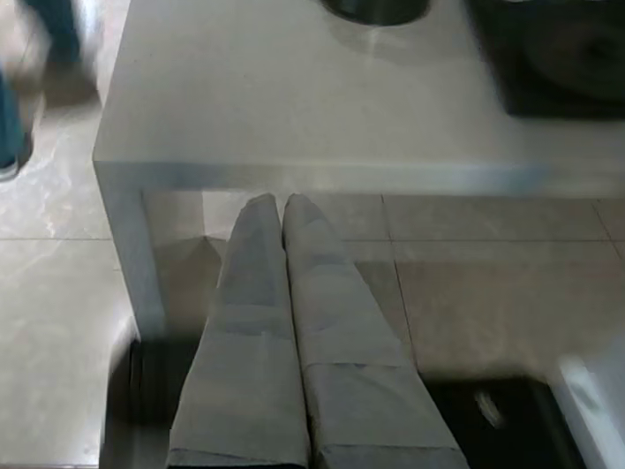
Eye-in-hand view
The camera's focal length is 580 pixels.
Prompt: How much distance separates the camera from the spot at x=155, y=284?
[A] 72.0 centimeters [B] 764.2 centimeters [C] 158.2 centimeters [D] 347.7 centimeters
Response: [A] 72.0 centimeters

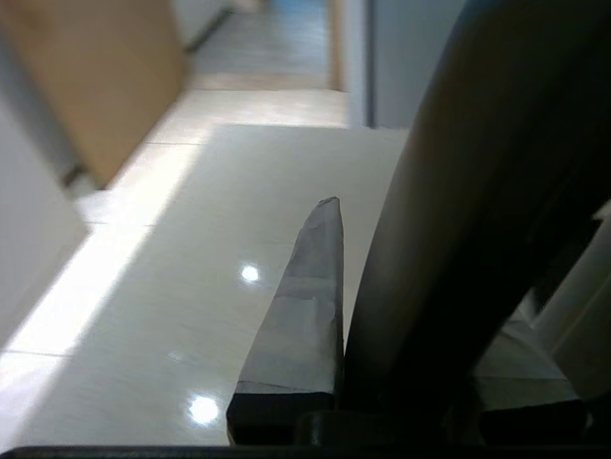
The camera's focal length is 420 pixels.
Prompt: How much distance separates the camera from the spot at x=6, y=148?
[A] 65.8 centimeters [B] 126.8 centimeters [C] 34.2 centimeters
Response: [B] 126.8 centimeters

